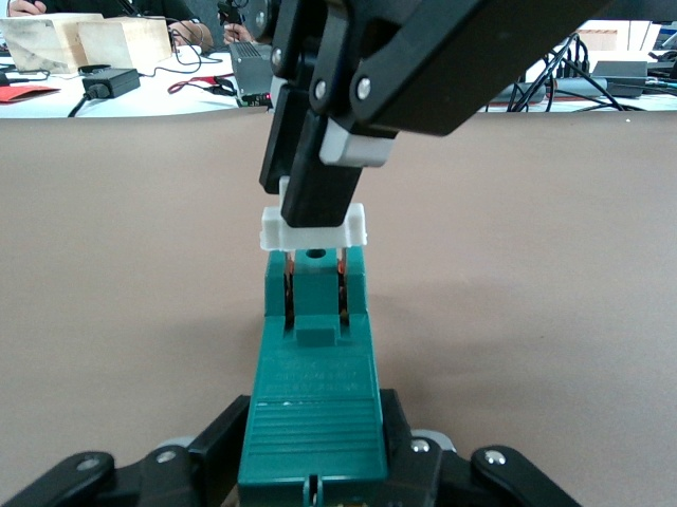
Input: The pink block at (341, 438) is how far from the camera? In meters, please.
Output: Can't see any pink block.
